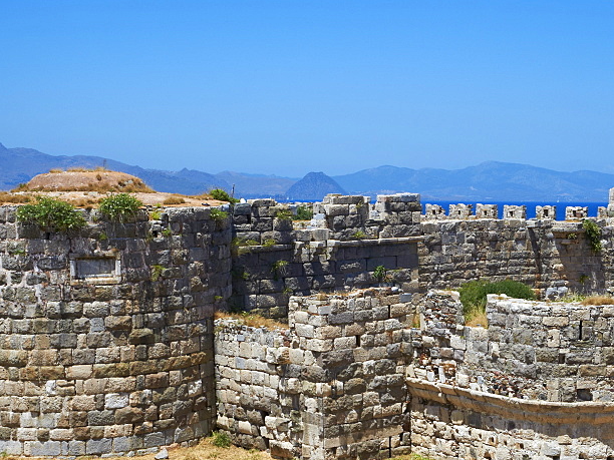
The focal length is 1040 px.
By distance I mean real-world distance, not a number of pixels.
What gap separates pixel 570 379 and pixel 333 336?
3.11 meters

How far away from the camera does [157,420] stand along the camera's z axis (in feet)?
47.3

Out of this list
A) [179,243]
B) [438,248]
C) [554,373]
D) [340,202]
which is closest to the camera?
[554,373]

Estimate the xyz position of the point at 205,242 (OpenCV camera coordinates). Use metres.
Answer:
(-1.46, 0.18, 15.04)

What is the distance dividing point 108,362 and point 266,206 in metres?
4.36

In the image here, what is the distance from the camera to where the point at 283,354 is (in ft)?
45.3

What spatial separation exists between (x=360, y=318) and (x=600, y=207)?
13080mm

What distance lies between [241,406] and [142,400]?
1387 mm

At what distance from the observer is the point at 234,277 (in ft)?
54.9

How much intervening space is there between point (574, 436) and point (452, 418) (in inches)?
69.0

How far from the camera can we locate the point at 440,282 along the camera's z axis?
22698mm

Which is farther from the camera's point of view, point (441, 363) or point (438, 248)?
point (438, 248)

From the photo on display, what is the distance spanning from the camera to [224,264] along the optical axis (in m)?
15.7

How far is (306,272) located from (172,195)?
329 centimetres

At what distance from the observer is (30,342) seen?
46.0 ft

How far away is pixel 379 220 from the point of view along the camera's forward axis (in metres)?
19.6

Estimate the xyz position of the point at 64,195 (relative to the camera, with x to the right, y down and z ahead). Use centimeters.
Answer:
(-341, -48, 1494)

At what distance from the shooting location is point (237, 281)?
1678 cm

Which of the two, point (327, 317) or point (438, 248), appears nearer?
point (327, 317)

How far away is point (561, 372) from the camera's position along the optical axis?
12243 millimetres

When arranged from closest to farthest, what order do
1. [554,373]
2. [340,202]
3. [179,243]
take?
[554,373] → [179,243] → [340,202]

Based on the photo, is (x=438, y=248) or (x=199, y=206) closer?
(x=199, y=206)

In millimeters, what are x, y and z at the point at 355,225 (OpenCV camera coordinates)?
(893, -73, 18996)
